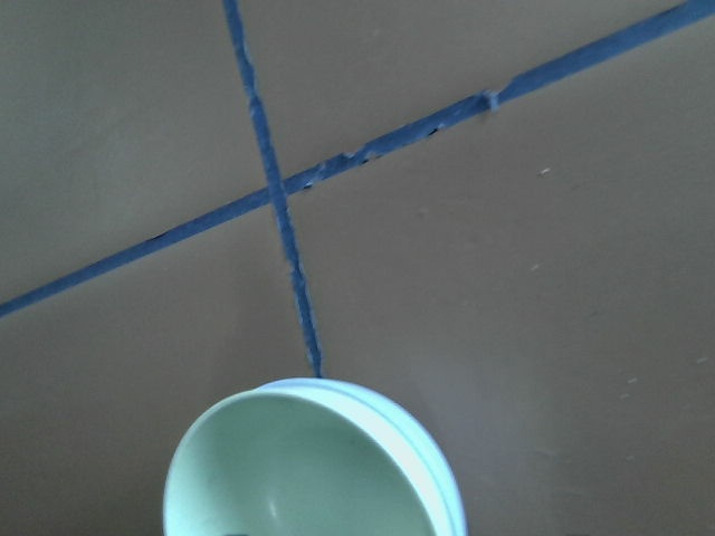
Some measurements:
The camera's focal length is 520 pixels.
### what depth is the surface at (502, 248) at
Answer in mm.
I'd say 244 mm.

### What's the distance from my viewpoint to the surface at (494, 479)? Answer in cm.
That's 24.5 cm.

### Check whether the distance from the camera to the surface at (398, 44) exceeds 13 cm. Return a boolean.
true

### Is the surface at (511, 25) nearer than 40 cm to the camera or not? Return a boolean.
true

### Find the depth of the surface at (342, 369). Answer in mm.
Maybe 280 mm.

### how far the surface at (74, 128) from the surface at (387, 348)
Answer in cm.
I get 28.4 cm.

